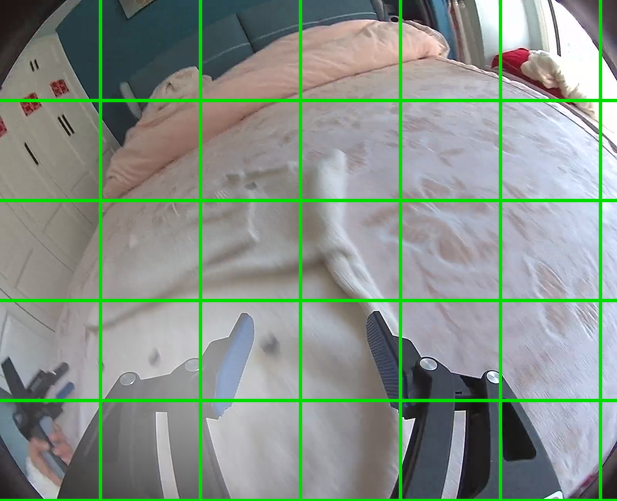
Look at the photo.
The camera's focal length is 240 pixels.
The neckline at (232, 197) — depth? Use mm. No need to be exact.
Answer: About 359 mm
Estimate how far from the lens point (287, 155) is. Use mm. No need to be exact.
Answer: About 412 mm
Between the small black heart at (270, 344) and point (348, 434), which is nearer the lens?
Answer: Point (348, 434)
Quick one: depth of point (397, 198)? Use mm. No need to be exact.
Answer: About 262 mm
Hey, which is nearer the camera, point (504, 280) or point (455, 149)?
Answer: Point (504, 280)
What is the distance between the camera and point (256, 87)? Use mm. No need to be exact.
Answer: About 667 mm
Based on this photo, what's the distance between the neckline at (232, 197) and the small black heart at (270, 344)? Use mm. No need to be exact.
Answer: About 257 mm
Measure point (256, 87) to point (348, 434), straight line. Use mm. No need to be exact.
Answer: About 927 mm
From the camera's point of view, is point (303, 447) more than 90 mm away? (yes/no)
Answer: Yes
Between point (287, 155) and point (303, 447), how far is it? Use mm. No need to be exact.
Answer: About 431 mm
